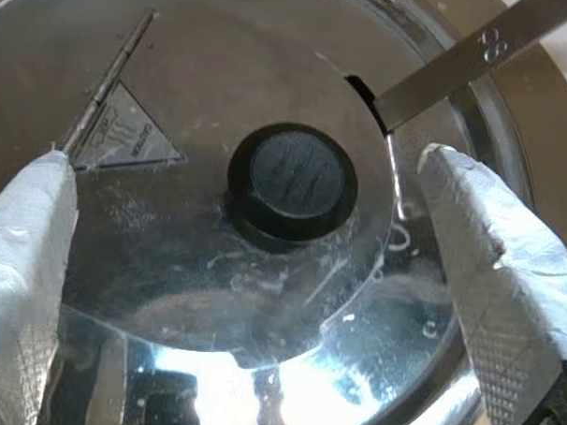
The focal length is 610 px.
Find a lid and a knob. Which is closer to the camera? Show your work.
Lid: at (206, 48), depth ≈ 24.1 cm
Knob: at (290, 173), depth ≈ 19.7 cm
Comparison: 19.7 < 24.1
Closer: knob
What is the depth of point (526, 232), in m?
0.100
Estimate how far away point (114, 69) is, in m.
0.235
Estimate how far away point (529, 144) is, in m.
0.232
